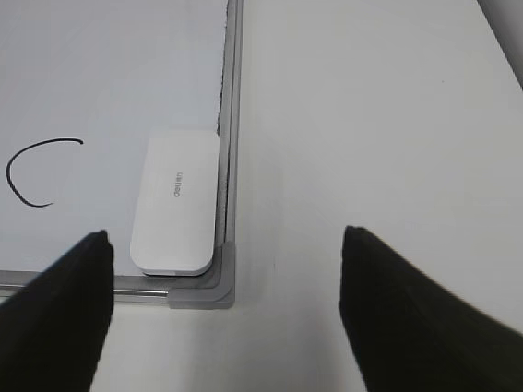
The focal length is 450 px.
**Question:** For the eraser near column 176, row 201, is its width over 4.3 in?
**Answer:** No

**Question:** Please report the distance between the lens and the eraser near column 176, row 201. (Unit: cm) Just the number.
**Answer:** 37

